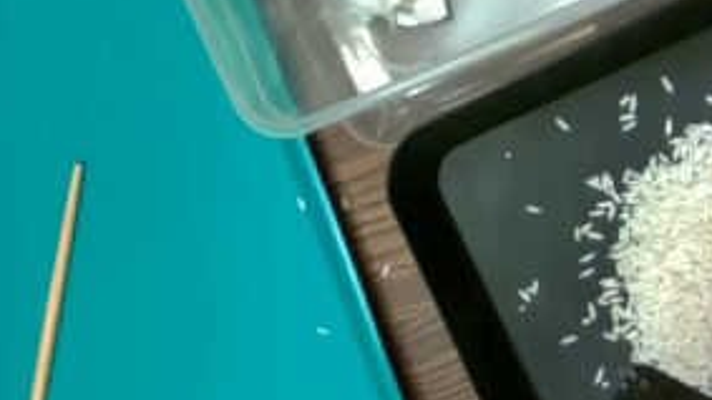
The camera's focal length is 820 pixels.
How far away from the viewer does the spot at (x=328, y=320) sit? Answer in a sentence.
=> The depth is 14.9 inches.
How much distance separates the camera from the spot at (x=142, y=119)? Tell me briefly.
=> Close to 15.9 inches.
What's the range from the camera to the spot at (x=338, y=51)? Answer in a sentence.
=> It's roughly 14.3 inches from the lens.
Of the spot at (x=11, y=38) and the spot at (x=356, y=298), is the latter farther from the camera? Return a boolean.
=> false
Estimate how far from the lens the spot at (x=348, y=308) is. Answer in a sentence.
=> I'd estimate 14.7 inches.
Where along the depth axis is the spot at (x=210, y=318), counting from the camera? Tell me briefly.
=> Around 15.7 inches.
